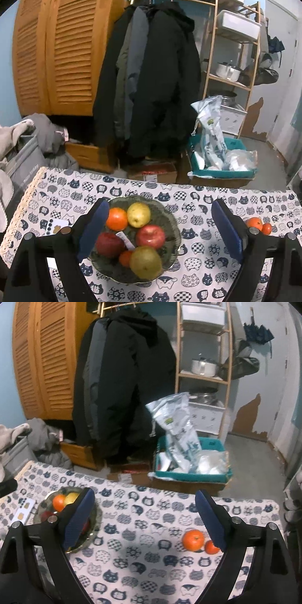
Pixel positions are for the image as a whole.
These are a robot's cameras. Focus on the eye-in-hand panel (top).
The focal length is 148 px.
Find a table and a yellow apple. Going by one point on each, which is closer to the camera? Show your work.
Table: at (209, 281), depth ~ 25.4 cm
Yellow apple: at (139, 215), depth ~ 33.3 cm
Compare the depths: 25.4 < 33.3
Closer: table
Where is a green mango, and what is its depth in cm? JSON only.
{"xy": [145, 263], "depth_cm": 23.6}
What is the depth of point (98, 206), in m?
0.099
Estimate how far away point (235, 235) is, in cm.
7.1
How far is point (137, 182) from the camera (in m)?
0.480
